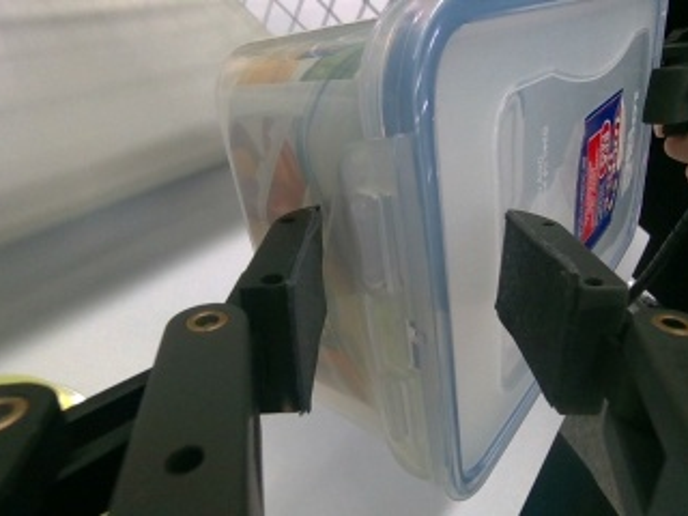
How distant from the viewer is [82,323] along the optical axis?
224 mm

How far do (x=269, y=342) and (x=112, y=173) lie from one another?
8.40 inches

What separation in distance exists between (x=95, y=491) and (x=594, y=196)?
0.650 ft

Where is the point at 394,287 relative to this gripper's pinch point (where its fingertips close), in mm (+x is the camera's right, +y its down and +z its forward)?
(-7, 5, 2)

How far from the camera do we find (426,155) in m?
0.094

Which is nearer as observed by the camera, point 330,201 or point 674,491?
point 674,491

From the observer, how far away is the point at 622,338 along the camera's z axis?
0.074m

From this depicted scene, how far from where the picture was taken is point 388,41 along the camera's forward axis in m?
0.089

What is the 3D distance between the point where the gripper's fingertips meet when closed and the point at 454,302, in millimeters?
13

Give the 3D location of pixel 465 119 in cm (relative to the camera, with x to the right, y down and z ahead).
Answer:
(2.7, -3.1, 10.1)

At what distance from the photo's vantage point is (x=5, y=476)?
2.09 inches

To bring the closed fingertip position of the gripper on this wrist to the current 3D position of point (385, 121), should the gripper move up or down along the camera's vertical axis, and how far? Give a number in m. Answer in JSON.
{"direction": "up", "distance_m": 0.030}

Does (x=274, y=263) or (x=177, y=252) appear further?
(x=177, y=252)

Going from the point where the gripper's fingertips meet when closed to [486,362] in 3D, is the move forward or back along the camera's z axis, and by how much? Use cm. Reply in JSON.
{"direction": "forward", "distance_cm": 3.1}

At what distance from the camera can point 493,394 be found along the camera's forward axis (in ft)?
0.502

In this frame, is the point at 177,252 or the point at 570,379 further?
the point at 177,252

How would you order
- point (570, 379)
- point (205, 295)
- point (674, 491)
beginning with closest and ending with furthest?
point (674, 491) < point (570, 379) < point (205, 295)

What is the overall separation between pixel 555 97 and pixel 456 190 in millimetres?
68

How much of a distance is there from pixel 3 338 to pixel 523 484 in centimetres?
27.1

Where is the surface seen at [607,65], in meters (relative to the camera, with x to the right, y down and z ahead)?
(0.100, -0.073, 0.168)

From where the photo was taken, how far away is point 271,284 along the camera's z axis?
82mm

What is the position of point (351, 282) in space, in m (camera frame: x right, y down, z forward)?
(0.002, 0.007, 0.127)

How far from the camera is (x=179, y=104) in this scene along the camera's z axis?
302 millimetres

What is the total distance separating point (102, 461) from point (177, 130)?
25.5 centimetres

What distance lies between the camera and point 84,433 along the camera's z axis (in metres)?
0.070

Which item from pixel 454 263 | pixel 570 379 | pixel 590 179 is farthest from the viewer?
pixel 590 179
